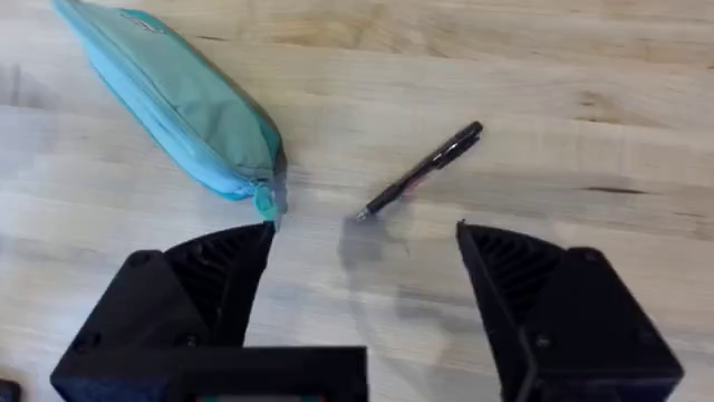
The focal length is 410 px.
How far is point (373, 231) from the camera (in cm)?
38.4
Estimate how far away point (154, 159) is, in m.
0.41
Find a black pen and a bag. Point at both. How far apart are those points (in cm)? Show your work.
Black pen: at (424, 169), depth ≈ 37.2 cm
Bag: at (179, 101), depth ≈ 31.8 cm
Offset across the image ≈ 20.6 cm
Depth offset = 37.2 - 31.8 = 5.4 cm
Straight-line distance = sqrt(offset across the image^2 + depth offset^2) = sqrt(20.6^2 + 5.4^2) = 21.3 cm
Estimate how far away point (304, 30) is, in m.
0.40
